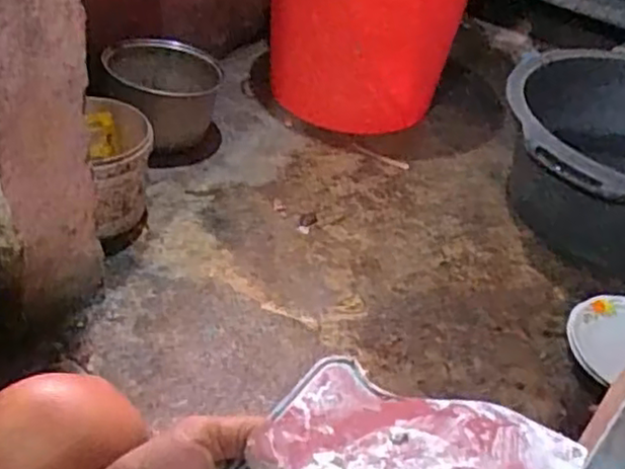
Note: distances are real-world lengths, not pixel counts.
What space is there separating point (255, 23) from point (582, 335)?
93.1 centimetres

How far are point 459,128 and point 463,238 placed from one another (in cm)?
34.5

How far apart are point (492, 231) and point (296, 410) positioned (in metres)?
1.025

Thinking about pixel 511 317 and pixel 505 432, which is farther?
pixel 511 317

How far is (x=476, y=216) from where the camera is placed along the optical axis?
1.351 metres

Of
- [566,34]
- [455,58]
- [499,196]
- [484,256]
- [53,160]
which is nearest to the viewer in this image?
[53,160]

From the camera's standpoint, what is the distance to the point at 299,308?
1101mm

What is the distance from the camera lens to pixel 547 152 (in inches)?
47.04

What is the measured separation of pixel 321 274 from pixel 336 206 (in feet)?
0.628

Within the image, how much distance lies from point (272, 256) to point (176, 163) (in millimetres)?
300

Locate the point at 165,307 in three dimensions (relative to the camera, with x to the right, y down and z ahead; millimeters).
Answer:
(-217, 108, 1040)

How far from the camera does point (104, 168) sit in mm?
1037

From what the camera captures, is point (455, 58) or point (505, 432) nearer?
point (505, 432)

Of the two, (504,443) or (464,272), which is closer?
(504,443)

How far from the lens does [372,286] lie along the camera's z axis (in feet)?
3.842

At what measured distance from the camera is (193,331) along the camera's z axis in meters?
1.013

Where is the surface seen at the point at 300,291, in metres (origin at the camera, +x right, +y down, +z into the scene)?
(-0.020, 0.090, 1.125)

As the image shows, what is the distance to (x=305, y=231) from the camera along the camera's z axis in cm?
125.2

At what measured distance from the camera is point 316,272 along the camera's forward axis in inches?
45.77

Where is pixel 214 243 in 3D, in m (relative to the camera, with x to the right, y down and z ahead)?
(-0.163, 0.015, 1.174)

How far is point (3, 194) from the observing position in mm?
785

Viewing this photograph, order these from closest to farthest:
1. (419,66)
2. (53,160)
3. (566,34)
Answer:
(53,160)
(419,66)
(566,34)

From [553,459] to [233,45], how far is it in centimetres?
143.0
